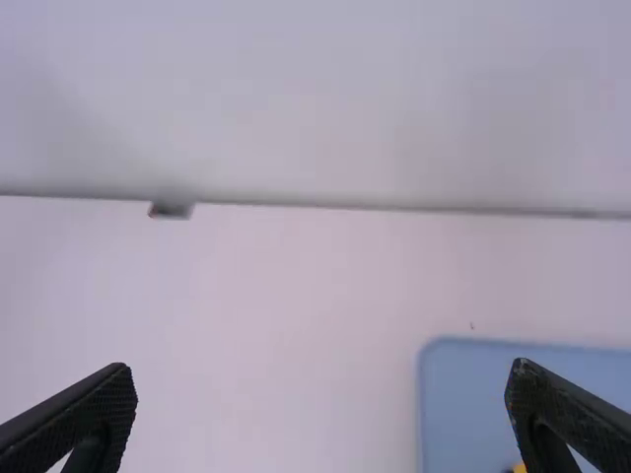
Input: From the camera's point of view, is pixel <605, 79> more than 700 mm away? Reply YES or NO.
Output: NO
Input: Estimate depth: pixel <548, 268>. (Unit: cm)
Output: I'd estimate 47.1 cm.
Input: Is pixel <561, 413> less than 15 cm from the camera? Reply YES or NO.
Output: YES
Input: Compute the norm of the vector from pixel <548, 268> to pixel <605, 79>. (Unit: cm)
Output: My estimate is 21.6 cm.
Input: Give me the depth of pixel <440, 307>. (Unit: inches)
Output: Close to 17.9 in.
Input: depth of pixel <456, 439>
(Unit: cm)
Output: Pixel <456, 439> sits about 37.1 cm away.
